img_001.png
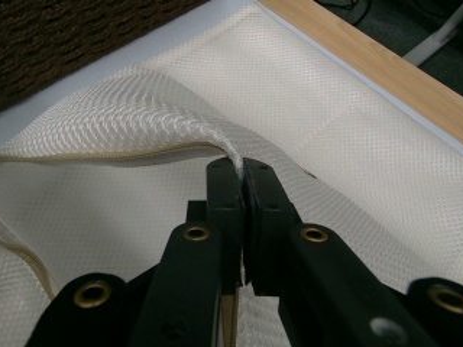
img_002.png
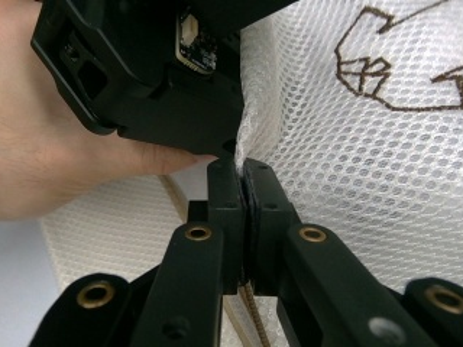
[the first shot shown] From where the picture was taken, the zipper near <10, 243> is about 0.190 m away.
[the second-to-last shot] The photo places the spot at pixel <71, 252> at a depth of 0.196 m.
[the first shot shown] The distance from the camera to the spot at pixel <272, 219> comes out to 0.079 m.
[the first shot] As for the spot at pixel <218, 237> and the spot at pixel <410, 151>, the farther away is the spot at pixel <410, 151>.
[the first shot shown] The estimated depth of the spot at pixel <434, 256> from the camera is 0.241 m.
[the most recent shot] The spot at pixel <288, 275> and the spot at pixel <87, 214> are 0.155 m apart.
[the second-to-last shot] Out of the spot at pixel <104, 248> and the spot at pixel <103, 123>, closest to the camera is the spot at pixel <103, 123>.
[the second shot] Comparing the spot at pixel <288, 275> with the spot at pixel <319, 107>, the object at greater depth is the spot at pixel <319, 107>.
